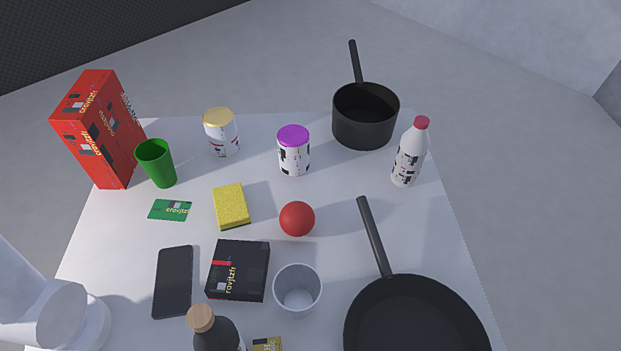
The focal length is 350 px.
(1) need distance the cup at 297,289 to the can at 221,131
(in millimetres)
Solution: 400
(2) What is the distance between the camera and the sponge at 231,207? (in millimetres)
Solution: 763
(3) Looking at this photo, what's the depth of the cup at 297,289? (in millimetres)
Solution: 670
(4) Camera distance of the box at 99,128? (in millimetres)
Solution: 722
(5) What distance is there between the sponge at 231,207 and the box at 99,128? (in millimetres)
Solution: 311
